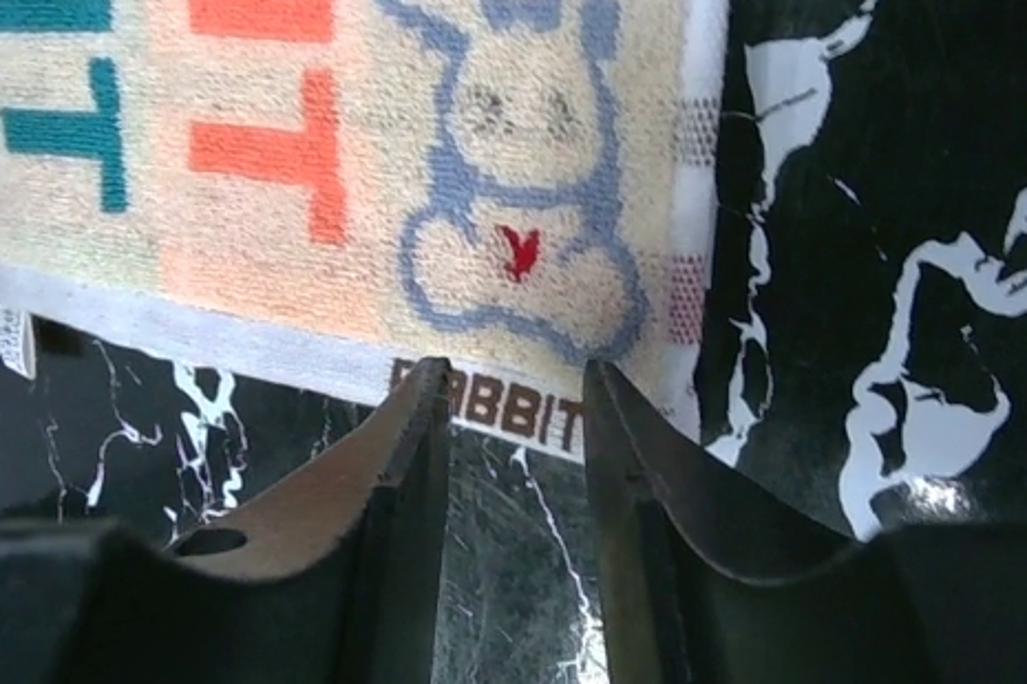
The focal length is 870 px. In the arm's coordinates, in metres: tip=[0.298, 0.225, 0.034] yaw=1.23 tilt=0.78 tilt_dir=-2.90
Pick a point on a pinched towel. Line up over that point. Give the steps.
Pinched towel: at (312, 38)
Spot straight below the gripper: (556, 354)
Offset right in the image ≈ -0.050 m
Offset up in the image ≈ 0.058 m
Image right, in the arm's axes = (cos(yaw), sin(yaw)) = (cos(1.23), sin(1.23)) = (0.334, 0.942)
Image up, in the arm's axes = (-sin(yaw), cos(yaw)) = (-0.942, 0.334)
Move = offset right · image right + offset up · image up = -0.050 · (0.334, 0.942) + 0.058 · (-0.942, 0.334) = (-0.071, -0.028) m
Goal = tip + move = (0.298, 0.225) + (-0.071, -0.028) = (0.227, 0.197) m
Distance to move = √((-0.071)² + (-0.028)²) = 0.076 m
Lined up already (within 0.02 m)? 0.076 ≥ 0.02, so no
